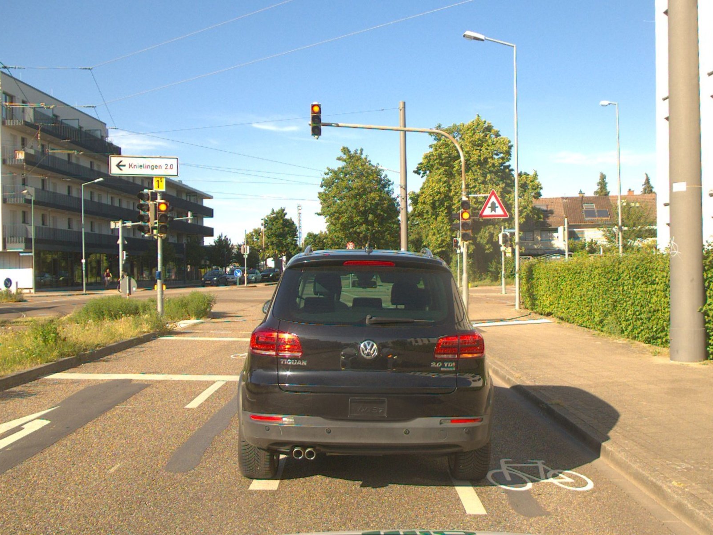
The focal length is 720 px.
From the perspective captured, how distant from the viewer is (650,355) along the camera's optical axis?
37.5 feet

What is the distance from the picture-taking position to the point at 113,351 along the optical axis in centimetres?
1305

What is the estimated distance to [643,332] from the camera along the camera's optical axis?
13.2m

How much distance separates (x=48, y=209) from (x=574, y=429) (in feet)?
202

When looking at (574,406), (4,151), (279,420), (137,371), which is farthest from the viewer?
(4,151)

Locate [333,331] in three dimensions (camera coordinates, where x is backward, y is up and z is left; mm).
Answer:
(-4618, -394, 144)

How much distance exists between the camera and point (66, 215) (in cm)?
6727

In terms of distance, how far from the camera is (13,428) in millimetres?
6958

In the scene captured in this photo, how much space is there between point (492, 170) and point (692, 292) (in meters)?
41.0

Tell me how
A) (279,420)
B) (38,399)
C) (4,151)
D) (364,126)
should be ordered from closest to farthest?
(279,420) < (38,399) < (364,126) < (4,151)

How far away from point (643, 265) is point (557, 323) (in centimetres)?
556

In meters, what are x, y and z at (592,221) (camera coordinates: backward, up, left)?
(-71.13, 4.39, -23.55)

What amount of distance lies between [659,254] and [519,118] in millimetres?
11741

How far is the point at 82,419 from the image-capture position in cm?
740

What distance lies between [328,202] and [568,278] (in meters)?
53.0

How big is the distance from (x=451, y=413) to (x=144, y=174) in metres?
16.3

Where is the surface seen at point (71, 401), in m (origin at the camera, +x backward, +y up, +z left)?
(-8.43, -1.47, 3.29)

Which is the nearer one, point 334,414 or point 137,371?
point 334,414

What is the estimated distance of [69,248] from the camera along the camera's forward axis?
6416cm

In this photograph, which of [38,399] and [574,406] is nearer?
[574,406]

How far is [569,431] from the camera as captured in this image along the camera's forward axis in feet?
22.6

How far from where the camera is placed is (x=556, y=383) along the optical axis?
356 inches

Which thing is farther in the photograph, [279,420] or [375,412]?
[375,412]
